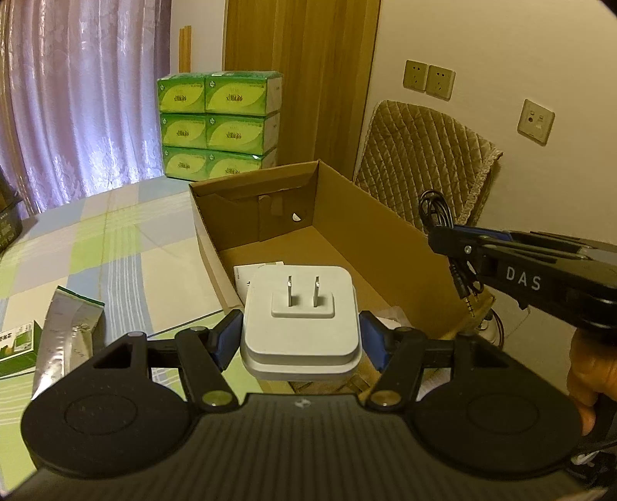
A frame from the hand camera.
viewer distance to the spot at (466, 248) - 16.2 centimeters.
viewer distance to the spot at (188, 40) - 73.3 centimeters.
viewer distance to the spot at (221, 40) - 54.7 centimeters.
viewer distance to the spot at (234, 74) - 47.5 centimeters.
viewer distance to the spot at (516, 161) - 54.0 centimeters.
